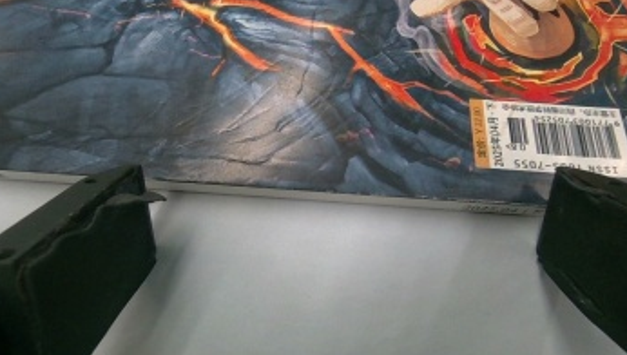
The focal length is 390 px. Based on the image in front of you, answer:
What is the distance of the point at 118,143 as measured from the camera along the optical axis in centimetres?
8.8

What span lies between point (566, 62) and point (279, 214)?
91mm

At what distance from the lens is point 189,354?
0.09 metres

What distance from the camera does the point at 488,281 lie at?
92mm

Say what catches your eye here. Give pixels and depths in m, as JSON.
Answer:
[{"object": "magazine", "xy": [299, 76], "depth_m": 0.104}]

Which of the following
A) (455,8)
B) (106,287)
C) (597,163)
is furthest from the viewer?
(455,8)

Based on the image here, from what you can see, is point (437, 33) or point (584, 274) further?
point (437, 33)

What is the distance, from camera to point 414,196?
93 millimetres

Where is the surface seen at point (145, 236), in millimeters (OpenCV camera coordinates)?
(-33, 12, 78)

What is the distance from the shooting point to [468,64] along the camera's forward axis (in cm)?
10.5

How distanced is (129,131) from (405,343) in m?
0.08

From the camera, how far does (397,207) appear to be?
0.10m

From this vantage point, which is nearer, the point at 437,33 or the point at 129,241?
the point at 129,241

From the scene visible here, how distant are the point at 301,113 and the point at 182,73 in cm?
3.0

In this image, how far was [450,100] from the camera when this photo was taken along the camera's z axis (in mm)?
101

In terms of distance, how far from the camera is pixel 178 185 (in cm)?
8.8

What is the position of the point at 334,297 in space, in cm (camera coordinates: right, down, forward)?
(0.5, 2.8, 9.1)

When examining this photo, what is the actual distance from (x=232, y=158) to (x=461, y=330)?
66mm
